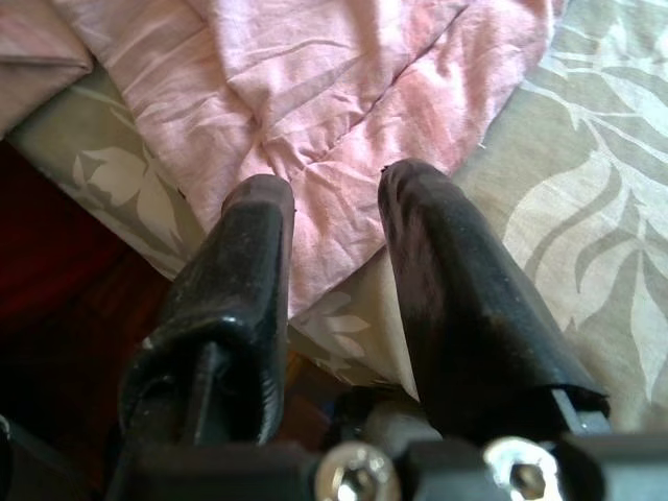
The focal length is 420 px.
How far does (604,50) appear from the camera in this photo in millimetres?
187

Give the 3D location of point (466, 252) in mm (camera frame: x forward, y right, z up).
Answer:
(69, 23, -1)

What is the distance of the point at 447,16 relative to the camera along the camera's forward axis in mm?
184

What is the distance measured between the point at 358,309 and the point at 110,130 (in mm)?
165

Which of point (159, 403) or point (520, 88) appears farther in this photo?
point (520, 88)

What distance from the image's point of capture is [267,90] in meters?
0.180

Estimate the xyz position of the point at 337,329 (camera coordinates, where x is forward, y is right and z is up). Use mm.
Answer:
(198, 4, -40)

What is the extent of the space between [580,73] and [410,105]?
82 millimetres

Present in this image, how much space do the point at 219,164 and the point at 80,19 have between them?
0.109m

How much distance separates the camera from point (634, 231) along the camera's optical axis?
16.5 cm

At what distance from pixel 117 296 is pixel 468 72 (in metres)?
0.765

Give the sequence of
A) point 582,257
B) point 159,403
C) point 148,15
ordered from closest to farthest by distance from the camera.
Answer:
point 159,403
point 582,257
point 148,15

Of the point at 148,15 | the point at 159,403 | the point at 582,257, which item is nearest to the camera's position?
the point at 159,403

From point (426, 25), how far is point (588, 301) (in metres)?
0.136

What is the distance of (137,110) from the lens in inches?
8.03

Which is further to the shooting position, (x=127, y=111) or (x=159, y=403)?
(x=127, y=111)

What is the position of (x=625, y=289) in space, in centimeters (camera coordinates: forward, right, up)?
(16.2, 11.8, -1.7)

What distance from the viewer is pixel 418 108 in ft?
0.574

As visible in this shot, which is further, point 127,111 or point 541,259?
point 127,111

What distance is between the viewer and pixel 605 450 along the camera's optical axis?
5.4 cm

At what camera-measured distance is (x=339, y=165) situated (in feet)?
0.567

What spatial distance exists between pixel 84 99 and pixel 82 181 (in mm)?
48

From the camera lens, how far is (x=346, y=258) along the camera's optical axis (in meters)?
0.170
